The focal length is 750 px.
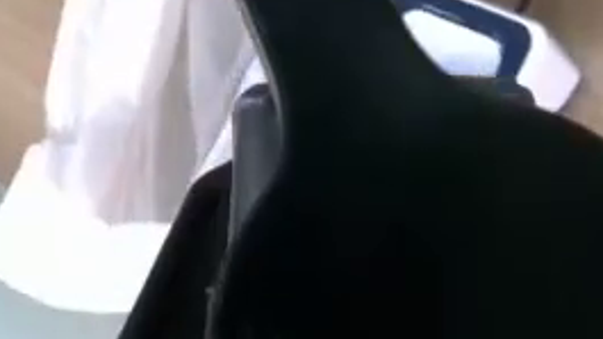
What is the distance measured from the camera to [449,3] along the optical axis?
39.3cm

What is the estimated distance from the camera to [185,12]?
54.0 centimetres

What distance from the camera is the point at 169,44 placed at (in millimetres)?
536

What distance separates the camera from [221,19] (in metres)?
0.533

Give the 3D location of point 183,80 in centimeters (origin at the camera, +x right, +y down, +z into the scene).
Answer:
(-8.4, -6.2, 52.8)

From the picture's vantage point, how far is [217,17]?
1.755 ft

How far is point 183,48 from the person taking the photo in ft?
1.759

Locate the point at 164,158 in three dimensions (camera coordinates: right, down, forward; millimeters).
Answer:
(-98, -7, 530)

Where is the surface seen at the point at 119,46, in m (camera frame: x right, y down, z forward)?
(-0.125, -0.084, 0.515)

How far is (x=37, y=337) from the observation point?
1.648 m

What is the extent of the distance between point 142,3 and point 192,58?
50 millimetres

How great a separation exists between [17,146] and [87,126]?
0.470 feet

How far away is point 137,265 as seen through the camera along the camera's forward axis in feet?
1.442

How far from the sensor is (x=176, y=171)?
528 mm
